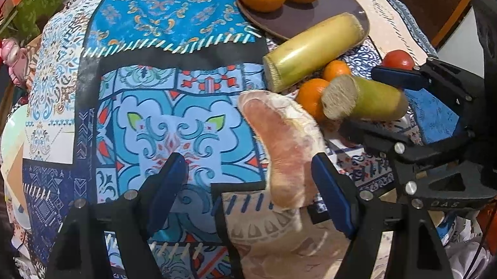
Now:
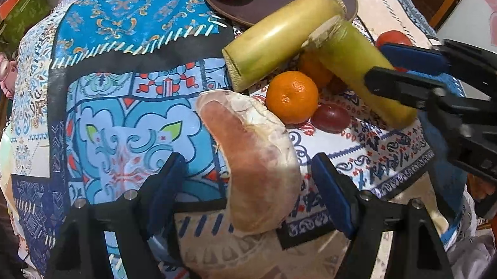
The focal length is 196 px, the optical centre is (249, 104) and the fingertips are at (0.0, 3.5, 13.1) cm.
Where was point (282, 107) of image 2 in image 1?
[312, 107]
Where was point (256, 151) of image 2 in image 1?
[293, 140]
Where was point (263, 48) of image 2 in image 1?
[300, 58]
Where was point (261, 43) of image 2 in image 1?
[299, 55]
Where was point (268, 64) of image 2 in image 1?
[301, 72]
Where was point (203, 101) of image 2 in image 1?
[245, 98]
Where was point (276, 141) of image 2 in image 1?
[310, 132]
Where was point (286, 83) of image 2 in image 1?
[314, 89]
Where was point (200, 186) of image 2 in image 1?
[242, 170]
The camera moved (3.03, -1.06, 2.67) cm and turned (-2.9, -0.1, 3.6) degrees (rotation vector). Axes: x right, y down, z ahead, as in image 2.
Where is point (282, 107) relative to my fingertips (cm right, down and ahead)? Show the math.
Match in image 1: (312, 107)
Lens distortion: too large to triangulate
Depth by eye ≈ 12.6 cm
Right of the camera = (x − centre x) × depth ÷ focal length = (282 − 249) × 12.6 ÷ 196 = 2.1 cm
Down from the camera = (y − centre y) × depth ÷ focal length = (107 − 104) × 12.6 ÷ 196 = 0.2 cm
Offset = (right, down, depth) − fingertips = (2.1, 0.2, 12.6) − (0.0, 3.5, 13.1) = (2.1, -3.3, -0.5) cm
Is that point where the fingertips would close? no
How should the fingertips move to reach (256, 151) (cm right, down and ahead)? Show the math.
Match in image 1: (293, 140)
Lens distortion: small
Without the rotation = (293, 140) rotated by (2.9, 0.1, -3.6) degrees = (295, 127)
Parallax in x = 295 − 256 = 39 px
Pixels from centre = 295 − 249 = 46 px
Depth = (focal length × move right − pixels from centre × move ahead) ÷ parallax = (196 × 3.03 − 46 × 2.67) ÷ 39 = (593.88 − 122.82) ÷ 39 = 471.06 ÷ 39 = 12.1 cm
Right of the camera = (x − centre x) × depth ÷ focal length = (256 − 249) × 12.1 ÷ 196 = 0.4 cm
Down from the camera = (y − centre y) × depth ÷ focal length = (151 − 104) × 12.1 ÷ 196 = 2.9 cm
Offset = (right, down, depth) − fingertips = (0.4, 2.9, 12.1) − (0.0, 3.5, 13.1) = (0.4, -0.6, -1.0) cm
Is that point where the fingertips would close? yes
